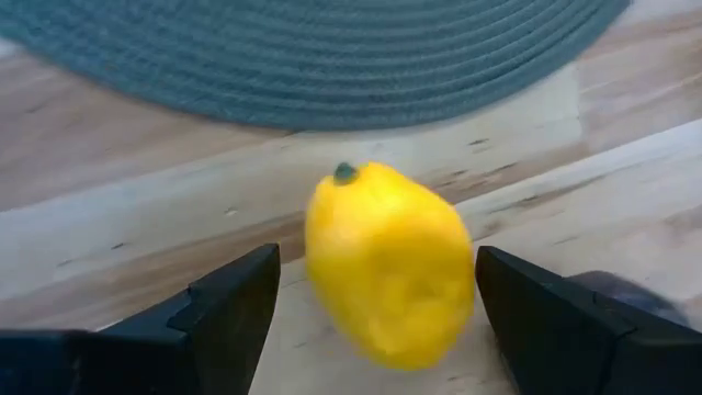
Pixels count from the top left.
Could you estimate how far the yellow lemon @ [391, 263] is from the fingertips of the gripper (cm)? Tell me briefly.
0.6 centimeters away.

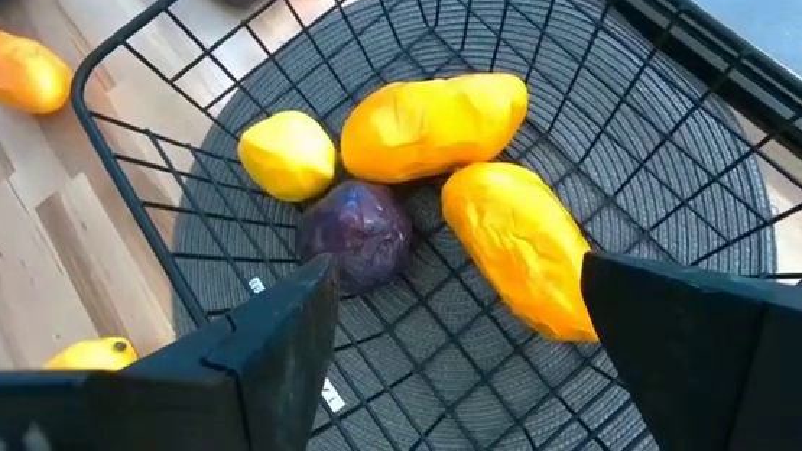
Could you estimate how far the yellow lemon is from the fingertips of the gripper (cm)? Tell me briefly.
19.8 centimeters away.

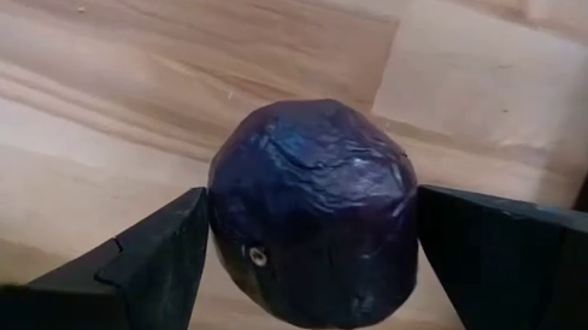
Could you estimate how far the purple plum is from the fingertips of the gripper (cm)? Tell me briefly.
2.1 centimeters away.

